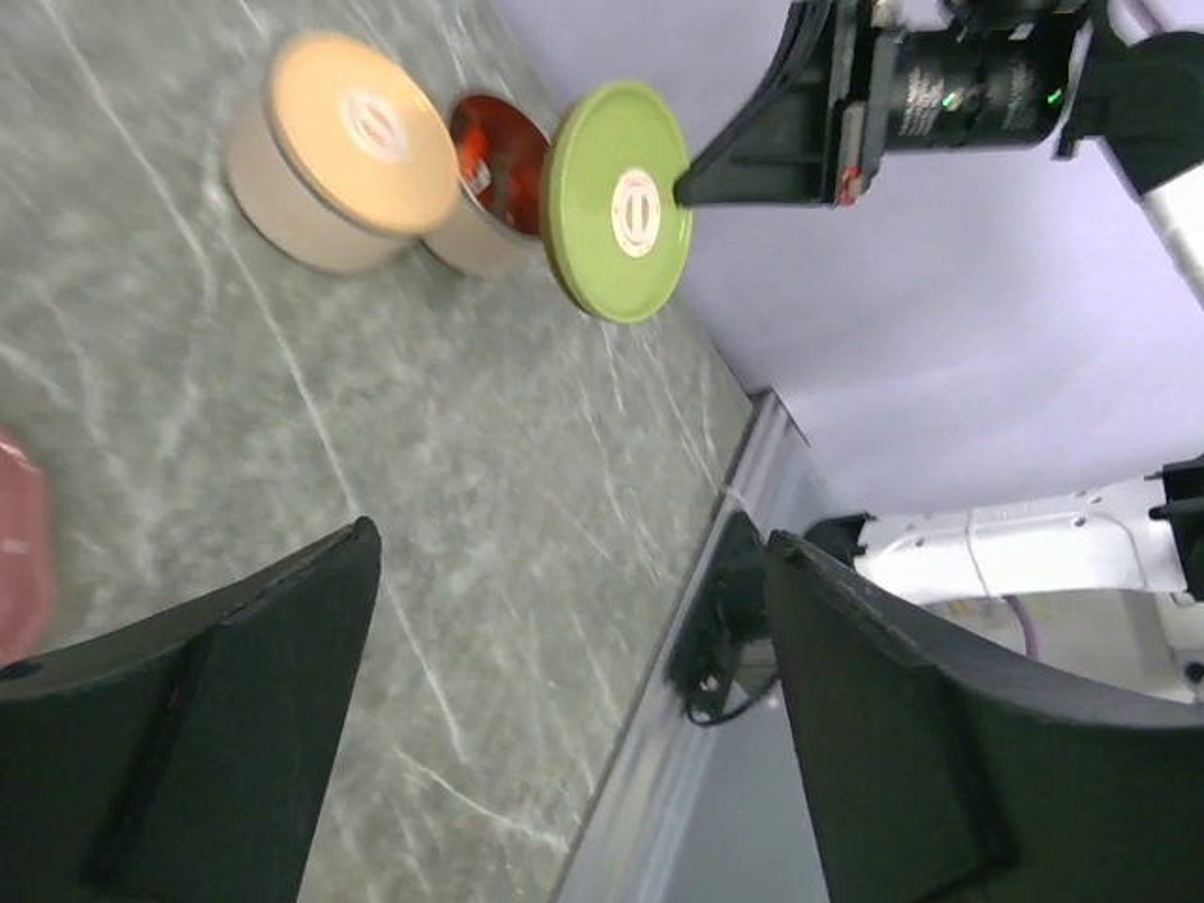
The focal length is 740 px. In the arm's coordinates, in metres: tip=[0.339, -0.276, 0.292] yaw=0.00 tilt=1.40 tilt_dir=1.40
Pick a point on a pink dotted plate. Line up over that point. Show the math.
Pink dotted plate: pixel (34, 597)
Going straight down, the gripper lands at: (146, 680)
Offset right in the image ≈ -0.054 m
Offset up in the image ≈ 0.023 m
Image right, in the arm's axes = (cos(yaw), sin(yaw)) = (cos(0.00), sin(0.00)) = (1.000, 0.000)
Image up, in the arm's axes = (-sin(yaw), cos(yaw)) = (0.000, 1.000)
Move = offset right × image right + offset up × image up = -0.054 × (1.000, 0.000) + 0.023 × (0.000, 1.000) = (-0.054, 0.023) m
New position = tip + move = (0.339, -0.276) + (-0.054, 0.023) = (0.285, -0.253) m
Length of the move = √((-0.054)² + 0.023²) = 0.059 m
Lined up already (within 0.02 m)? 0.059 ≥ 0.02, so no
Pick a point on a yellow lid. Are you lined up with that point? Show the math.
Yellow lid: pixel (362, 130)
Going straight down, the gripper lands at: (146, 680)
Offset right in the image ≈ 0.011 m
Offset up in the image ≈ 0.292 m
Image right, in the arm's axes = (cos(yaw), sin(yaw)) = (cos(0.00), sin(0.00)) = (1.000, 0.000)
Image up, in the arm's axes = (-sin(yaw), cos(yaw)) = (0.000, 1.000)
Move = offset right × image right + offset up × image up = 0.011 × (1.000, 0.000) + 0.292 × (0.000, 1.000) = (0.011, 0.292) m
New position = tip + move = (0.339, -0.276) + (0.011, 0.292) = (0.350, 0.016) m
Length of the move = √(0.011² + 0.292²) = 0.292 m
Lined up (within 0.02 m)? 0.292 ≥ 0.02, so no
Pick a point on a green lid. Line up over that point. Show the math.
Green lid: pixel (616, 234)
Going straight down, the gripper lands at: (146, 680)
Offset right in the image ≈ 0.107 m
Offset up in the image ≈ 0.212 m
Image right, in the arm's axes = (cos(yaw), sin(yaw)) = (cos(0.00), sin(0.00)) = (1.000, 0.000)
Image up, in the arm's axes = (-sin(yaw), cos(yaw)) = (0.000, 1.000)
Move = offset right × image right + offset up × image up = 0.107 × (1.000, 0.000) + 0.212 × (0.000, 1.000) = (0.107, 0.212) m
New position = tip + move = (0.339, -0.276) + (0.107, 0.212) = (0.446, -0.064) m
Length of the move = √(0.107² + 0.212²) = 0.237 m
Lined up already (within 0.02 m)? 0.237 ≥ 0.02, so no
